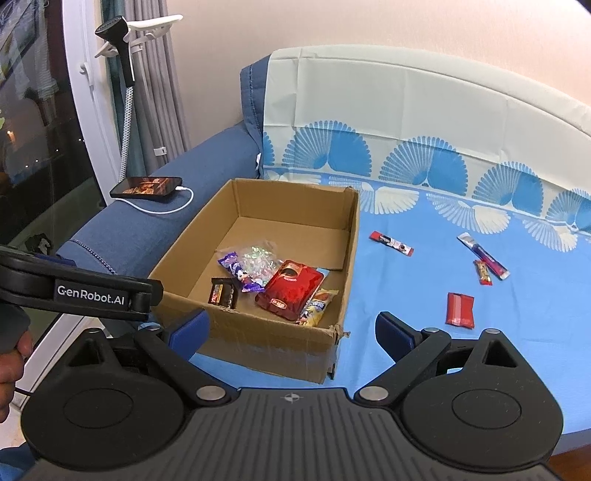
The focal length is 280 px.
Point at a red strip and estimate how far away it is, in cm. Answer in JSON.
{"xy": [392, 243], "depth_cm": 57.0}
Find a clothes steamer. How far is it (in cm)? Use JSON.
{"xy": [126, 59], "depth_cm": 57.9}
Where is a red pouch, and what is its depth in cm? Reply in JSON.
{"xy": [292, 288], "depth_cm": 44.0}
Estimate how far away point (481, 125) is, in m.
0.572
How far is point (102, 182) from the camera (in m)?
0.974
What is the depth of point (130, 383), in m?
0.054
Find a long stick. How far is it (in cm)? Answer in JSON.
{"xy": [484, 256], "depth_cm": 51.2}
